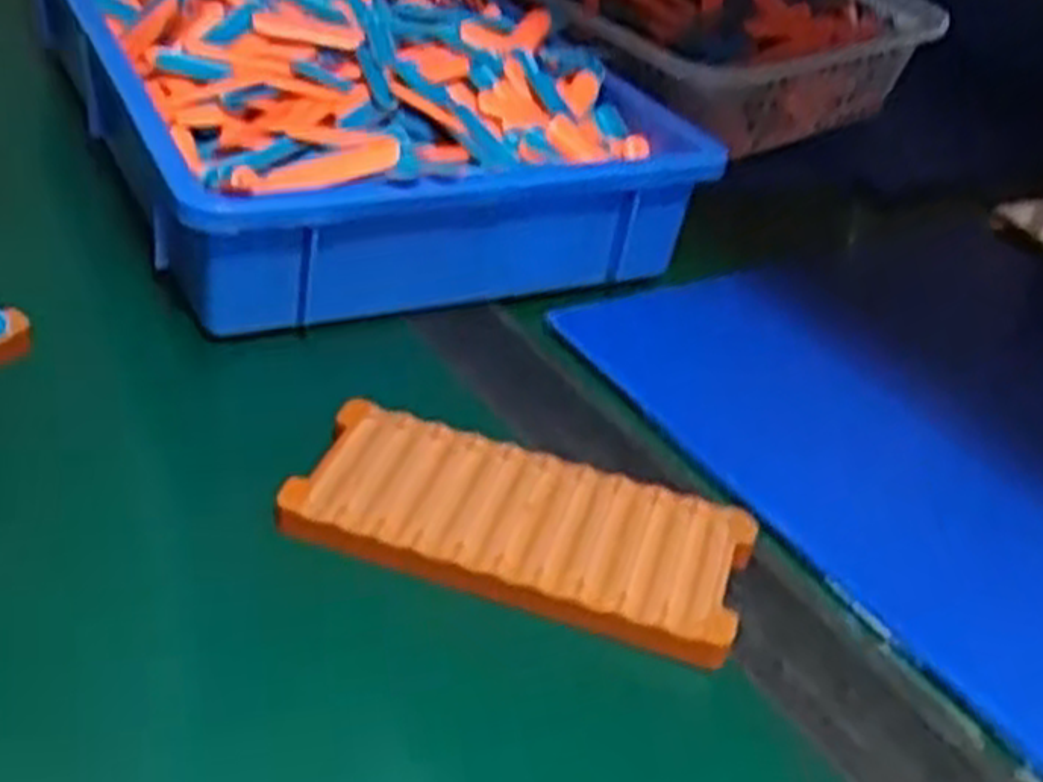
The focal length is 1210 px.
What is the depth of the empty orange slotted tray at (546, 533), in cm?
47.3
